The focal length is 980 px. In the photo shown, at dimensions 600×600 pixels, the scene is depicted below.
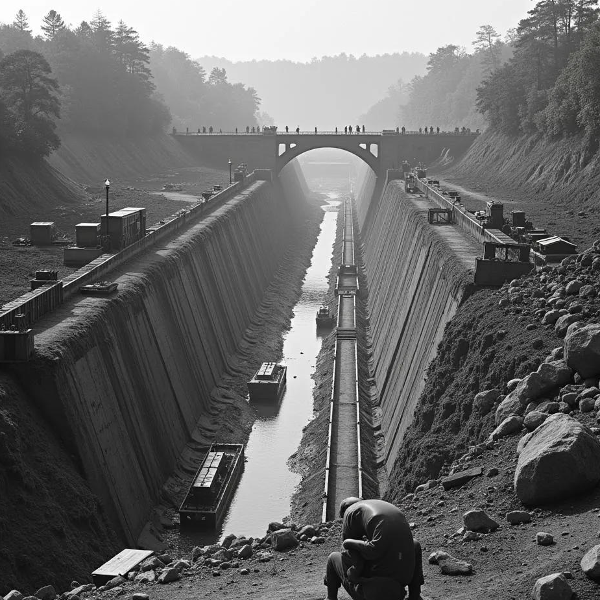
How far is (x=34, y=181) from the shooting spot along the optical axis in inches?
2978

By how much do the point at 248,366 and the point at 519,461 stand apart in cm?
3559

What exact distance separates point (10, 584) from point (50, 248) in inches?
1377

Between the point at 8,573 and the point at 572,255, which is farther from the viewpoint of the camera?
the point at 572,255

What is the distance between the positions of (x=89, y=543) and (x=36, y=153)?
56.3 metres

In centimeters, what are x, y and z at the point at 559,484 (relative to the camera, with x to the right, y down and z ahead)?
(464, 329, 1745)

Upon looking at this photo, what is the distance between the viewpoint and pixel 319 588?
16117 millimetres

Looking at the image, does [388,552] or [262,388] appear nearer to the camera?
[388,552]

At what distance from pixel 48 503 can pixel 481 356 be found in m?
13.5

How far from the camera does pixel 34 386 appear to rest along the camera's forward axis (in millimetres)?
28353

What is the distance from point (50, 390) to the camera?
28.4 m

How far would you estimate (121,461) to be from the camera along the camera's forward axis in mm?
31411

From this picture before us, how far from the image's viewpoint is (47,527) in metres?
24.7

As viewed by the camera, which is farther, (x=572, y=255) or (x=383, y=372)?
(x=383, y=372)

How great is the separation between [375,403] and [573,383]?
22.8m

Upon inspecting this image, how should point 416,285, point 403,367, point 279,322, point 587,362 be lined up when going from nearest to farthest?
point 587,362 → point 403,367 → point 416,285 → point 279,322

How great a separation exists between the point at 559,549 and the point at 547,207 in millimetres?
55616

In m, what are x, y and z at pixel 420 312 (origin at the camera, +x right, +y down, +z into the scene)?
(5.59, 0.57, 45.53)

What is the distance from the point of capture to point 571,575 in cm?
1440

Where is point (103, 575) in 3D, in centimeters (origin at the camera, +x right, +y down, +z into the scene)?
(-440, 618, 2188)

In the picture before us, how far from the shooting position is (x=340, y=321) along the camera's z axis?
6256 cm

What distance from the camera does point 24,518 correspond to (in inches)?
960

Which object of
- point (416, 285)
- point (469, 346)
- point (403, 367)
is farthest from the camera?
point (416, 285)
